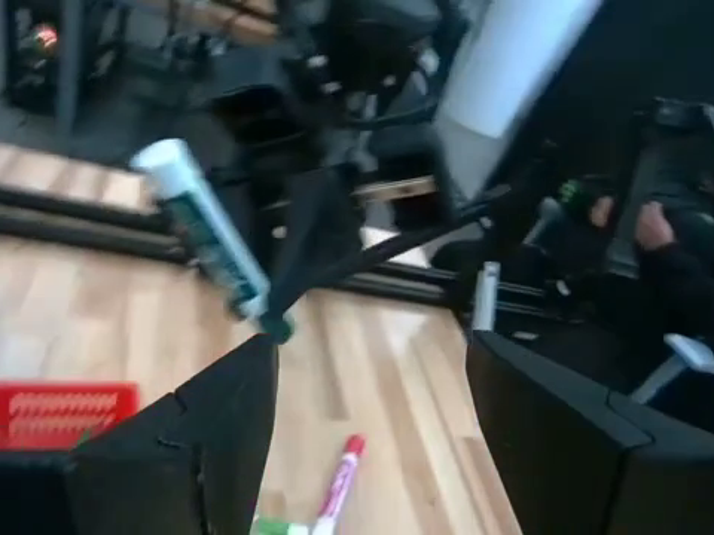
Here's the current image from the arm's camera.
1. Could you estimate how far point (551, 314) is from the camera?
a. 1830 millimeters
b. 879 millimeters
b. 879 millimeters
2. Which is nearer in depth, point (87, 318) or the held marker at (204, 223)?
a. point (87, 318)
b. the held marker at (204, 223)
b. the held marker at (204, 223)
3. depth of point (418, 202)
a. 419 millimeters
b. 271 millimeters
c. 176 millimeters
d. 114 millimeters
b. 271 millimeters
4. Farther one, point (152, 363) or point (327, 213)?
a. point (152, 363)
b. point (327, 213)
a. point (152, 363)
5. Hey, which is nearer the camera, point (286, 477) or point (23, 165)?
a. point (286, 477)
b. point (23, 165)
a. point (286, 477)
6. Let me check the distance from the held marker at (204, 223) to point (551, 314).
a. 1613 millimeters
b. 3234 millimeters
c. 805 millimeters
c. 805 millimeters
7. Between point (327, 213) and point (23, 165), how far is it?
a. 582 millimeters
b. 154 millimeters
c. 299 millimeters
a. 582 millimeters
